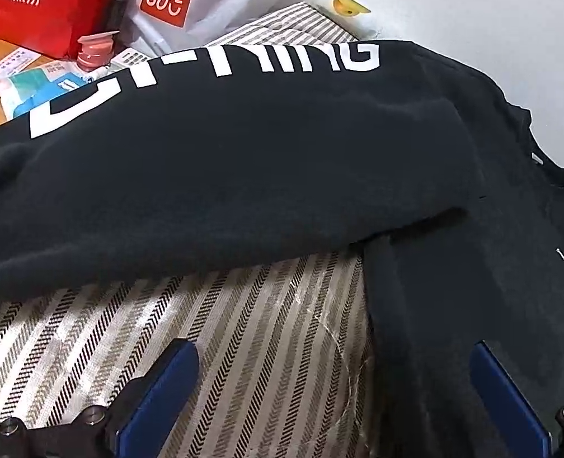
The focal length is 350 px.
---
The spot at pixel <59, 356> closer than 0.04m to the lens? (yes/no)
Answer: no
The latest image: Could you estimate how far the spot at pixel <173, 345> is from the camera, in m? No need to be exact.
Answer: It's about 0.10m away.
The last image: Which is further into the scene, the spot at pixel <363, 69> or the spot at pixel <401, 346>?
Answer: The spot at pixel <363, 69>, it's more distant.
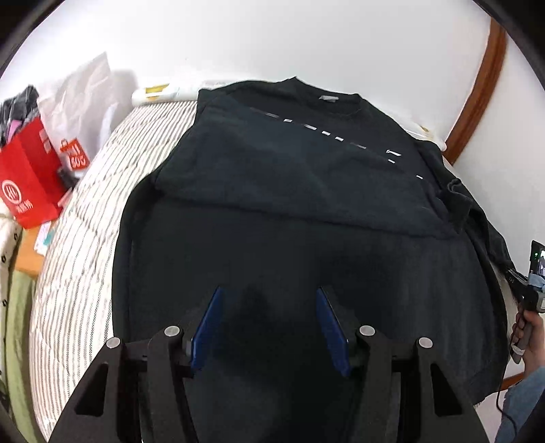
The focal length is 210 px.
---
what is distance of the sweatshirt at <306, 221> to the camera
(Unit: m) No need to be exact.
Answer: It's 0.20m away.
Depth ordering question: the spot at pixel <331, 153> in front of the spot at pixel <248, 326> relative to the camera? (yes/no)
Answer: no
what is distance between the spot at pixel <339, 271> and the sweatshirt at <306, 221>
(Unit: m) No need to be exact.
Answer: It comes to 0.06m.
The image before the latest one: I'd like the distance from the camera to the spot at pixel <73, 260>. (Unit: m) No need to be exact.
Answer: 0.11m.
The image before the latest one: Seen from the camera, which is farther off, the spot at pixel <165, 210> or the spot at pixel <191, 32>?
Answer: The spot at pixel <191, 32> is farther.
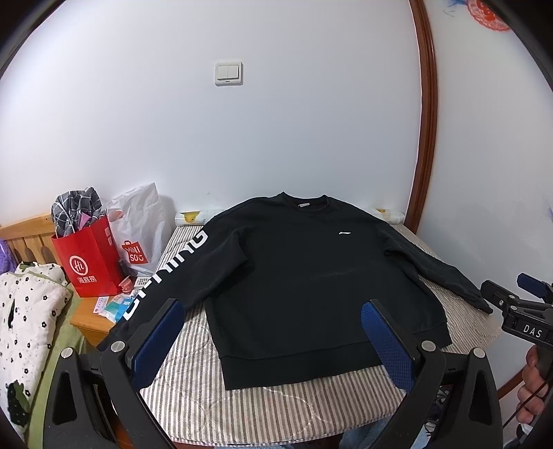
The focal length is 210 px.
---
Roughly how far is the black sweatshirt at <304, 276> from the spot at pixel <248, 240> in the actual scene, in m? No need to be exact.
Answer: Approximately 0.20m.
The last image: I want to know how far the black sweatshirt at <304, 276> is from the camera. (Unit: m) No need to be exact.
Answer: That's 0.47m.
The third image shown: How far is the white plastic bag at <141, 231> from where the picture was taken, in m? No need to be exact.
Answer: Somewhere near 0.59m.
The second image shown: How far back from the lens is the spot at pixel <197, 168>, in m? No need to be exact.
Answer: That's 0.21m.
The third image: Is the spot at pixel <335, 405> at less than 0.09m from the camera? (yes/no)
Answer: no
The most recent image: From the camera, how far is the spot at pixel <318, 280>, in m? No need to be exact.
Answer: About 0.45m.
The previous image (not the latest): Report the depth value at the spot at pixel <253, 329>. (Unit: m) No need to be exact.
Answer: Maybe 0.14m.
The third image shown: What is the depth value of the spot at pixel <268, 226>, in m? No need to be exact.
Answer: Roughly 0.66m from the viewpoint.
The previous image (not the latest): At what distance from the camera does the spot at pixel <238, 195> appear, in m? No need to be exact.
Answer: Its depth is about 0.20m.
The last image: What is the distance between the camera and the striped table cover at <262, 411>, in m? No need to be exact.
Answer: About 0.22m from the camera.
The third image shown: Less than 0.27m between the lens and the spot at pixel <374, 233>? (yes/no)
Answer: no
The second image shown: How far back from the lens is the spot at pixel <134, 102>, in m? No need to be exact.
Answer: Approximately 0.32m.
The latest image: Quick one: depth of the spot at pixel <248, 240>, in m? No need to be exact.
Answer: Its depth is about 0.59m.
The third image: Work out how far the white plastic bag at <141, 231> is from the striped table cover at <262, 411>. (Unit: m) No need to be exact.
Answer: Somewhere around 0.61m.
